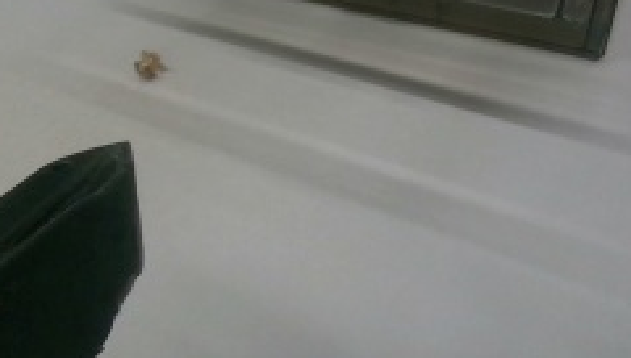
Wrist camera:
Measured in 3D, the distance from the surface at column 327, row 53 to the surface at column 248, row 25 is 0.056 m.
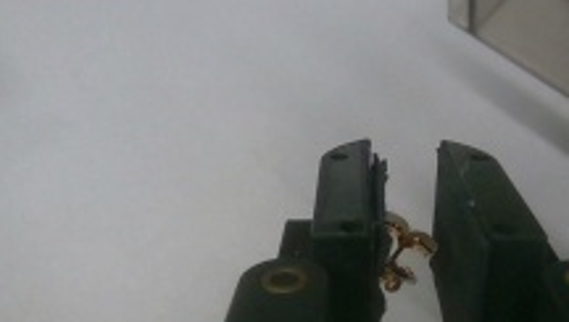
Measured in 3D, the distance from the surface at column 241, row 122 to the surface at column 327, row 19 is 0.054 m.
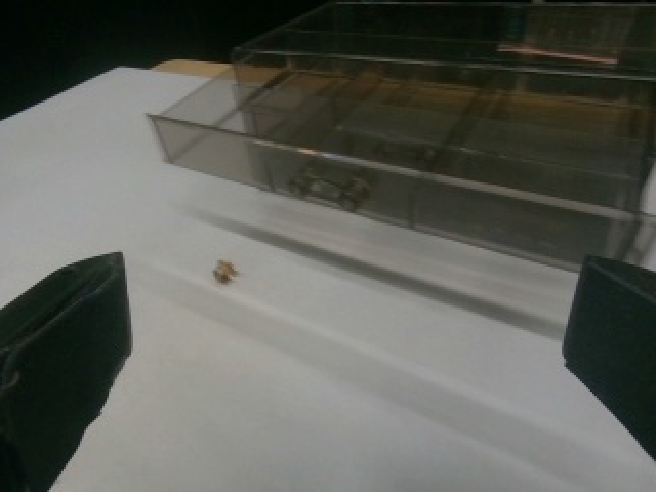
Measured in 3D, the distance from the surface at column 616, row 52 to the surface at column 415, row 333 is 0.215 m.
